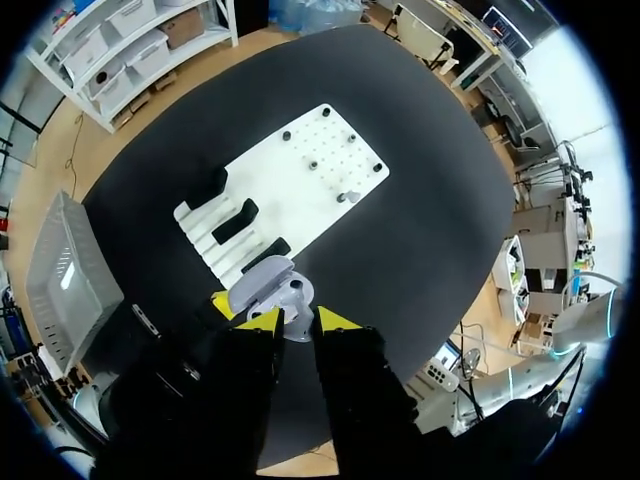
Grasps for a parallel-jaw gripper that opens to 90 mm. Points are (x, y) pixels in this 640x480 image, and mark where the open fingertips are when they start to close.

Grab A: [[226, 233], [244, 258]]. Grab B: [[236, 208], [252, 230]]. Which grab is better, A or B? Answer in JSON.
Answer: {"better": "B", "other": "finger_hits_object"}

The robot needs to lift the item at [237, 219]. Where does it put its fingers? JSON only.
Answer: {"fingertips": [[227, 211], [248, 237]]}

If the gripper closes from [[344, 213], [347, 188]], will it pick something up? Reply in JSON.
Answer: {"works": true}

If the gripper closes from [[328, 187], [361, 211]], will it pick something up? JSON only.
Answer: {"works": true}

